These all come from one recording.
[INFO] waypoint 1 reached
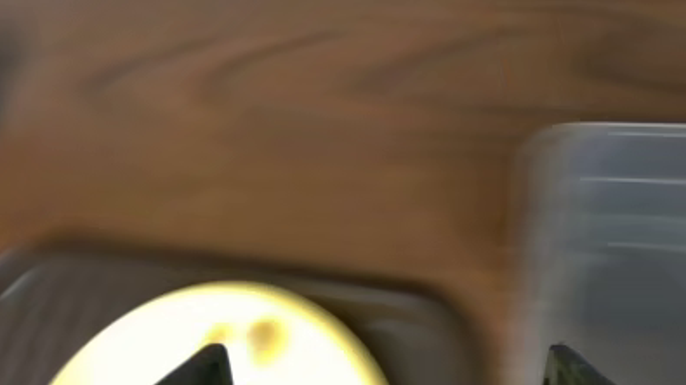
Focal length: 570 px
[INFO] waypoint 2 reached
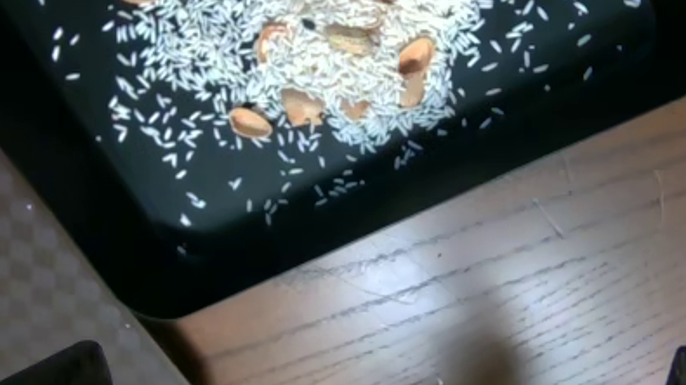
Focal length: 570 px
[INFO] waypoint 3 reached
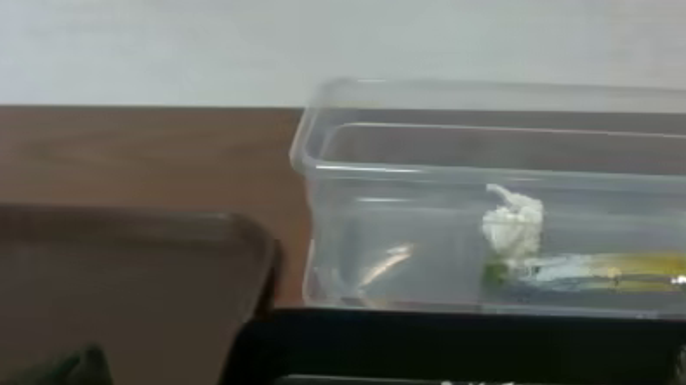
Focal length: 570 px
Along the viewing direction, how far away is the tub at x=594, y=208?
0.336 meters

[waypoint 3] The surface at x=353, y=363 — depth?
0.301 meters

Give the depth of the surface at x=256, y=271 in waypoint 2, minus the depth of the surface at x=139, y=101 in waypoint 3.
-0.372 meters

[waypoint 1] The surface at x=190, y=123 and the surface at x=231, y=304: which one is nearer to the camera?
the surface at x=231, y=304

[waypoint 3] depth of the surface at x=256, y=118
0.598 meters

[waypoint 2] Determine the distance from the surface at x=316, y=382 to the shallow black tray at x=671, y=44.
0.241 meters

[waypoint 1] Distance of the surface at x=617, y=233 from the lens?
0.273 meters

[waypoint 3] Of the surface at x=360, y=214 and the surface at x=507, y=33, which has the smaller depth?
the surface at x=360, y=214

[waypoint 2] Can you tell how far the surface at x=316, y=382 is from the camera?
0.315 meters

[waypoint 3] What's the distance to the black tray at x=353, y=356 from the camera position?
0.299 meters

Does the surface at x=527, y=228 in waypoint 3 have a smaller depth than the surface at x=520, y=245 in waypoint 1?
no

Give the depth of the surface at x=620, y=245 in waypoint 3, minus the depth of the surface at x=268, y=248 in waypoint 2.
0.086 meters

